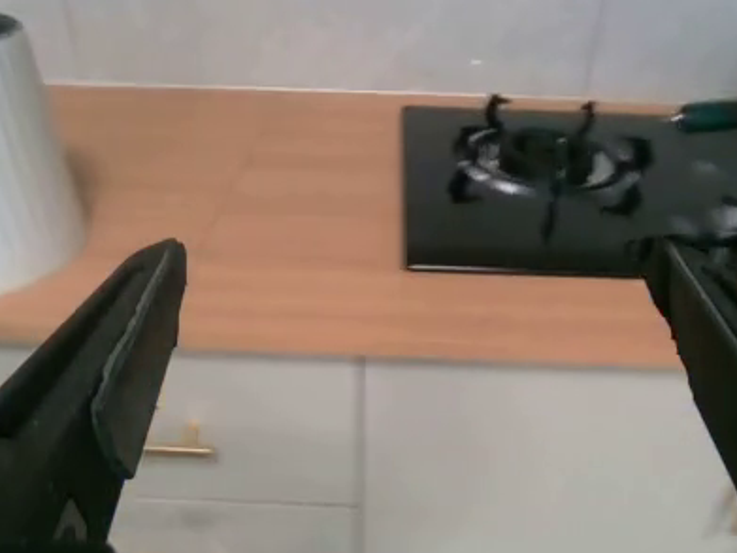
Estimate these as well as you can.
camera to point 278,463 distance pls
Maybe 59 centimeters.

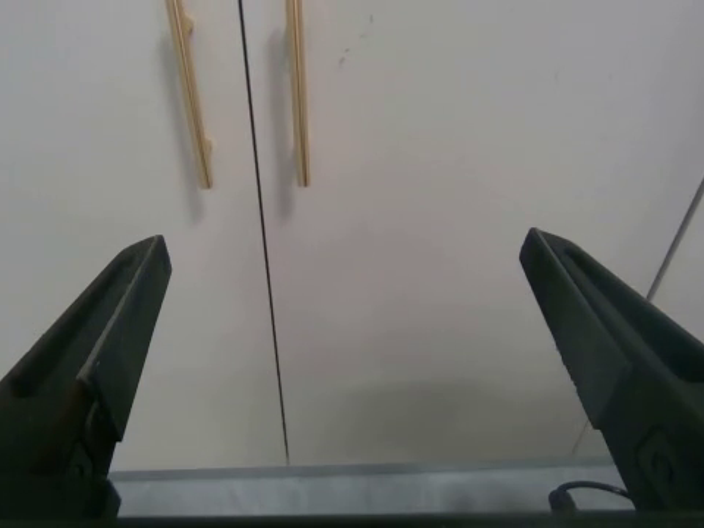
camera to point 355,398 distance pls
Maybe 62 centimeters.

